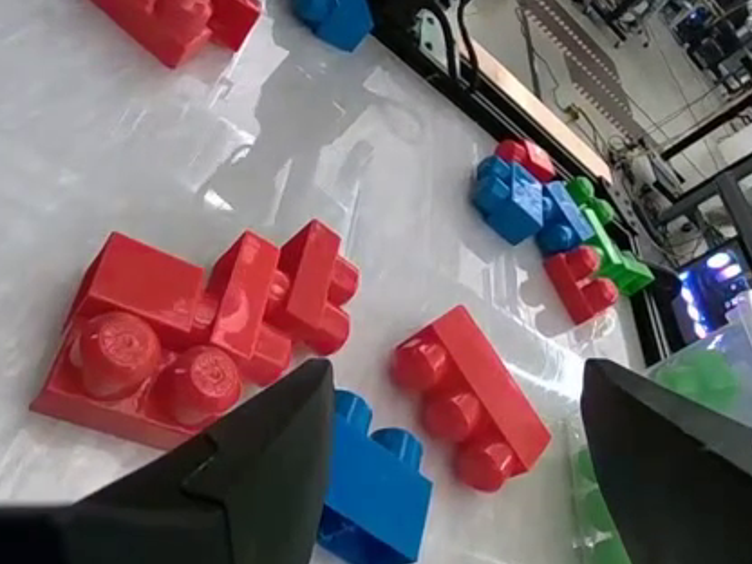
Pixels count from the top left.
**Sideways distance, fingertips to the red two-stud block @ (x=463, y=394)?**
22 millimetres right

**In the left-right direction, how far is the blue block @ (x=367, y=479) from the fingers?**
25 millimetres left

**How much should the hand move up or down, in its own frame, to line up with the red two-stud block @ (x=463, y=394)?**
107 millimetres down

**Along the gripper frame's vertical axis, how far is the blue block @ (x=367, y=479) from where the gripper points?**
101 millimetres down

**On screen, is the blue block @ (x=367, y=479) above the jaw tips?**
no

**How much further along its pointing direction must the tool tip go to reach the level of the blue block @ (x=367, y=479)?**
103 millimetres

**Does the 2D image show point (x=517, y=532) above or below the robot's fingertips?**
below

